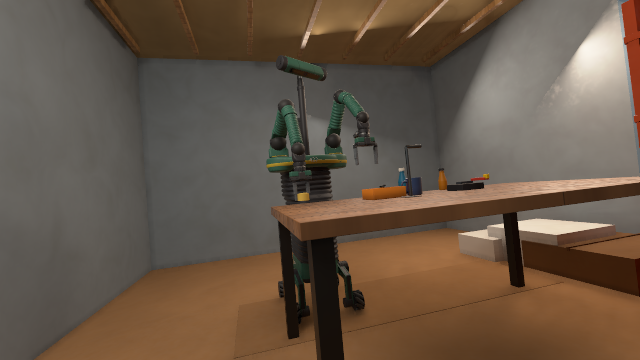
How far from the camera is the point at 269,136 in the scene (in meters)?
3.738

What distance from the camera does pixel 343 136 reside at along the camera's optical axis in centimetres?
400.5

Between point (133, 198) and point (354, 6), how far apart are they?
10.129 ft

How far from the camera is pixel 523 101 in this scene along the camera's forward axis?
3013 millimetres

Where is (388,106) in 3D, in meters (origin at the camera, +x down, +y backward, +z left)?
(-1.134, -4.215, -1.057)

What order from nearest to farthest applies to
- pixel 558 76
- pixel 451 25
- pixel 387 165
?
pixel 558 76 < pixel 451 25 < pixel 387 165

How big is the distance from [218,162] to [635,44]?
12.112 feet

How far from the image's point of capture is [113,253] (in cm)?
244.5

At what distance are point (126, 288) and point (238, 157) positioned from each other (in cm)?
184.4

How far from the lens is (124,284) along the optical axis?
2.602 metres

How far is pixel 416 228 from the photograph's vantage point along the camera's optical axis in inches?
166.14

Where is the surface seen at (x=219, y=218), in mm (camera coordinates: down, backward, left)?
(496, -3522, 1296)

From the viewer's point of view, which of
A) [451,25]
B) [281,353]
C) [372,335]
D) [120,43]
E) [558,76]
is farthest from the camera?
[451,25]

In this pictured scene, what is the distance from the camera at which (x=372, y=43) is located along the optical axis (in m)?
3.551

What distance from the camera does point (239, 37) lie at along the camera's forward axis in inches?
124.07

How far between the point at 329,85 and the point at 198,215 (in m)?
2.541

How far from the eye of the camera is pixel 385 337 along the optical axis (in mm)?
1416

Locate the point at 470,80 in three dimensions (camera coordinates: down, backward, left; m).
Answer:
(-1.343, -3.686, -2.031)

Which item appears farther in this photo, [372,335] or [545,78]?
[545,78]

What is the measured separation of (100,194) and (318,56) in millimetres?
2973

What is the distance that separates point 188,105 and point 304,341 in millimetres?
3179

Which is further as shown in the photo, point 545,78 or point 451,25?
point 451,25

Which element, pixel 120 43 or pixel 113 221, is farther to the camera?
pixel 120 43
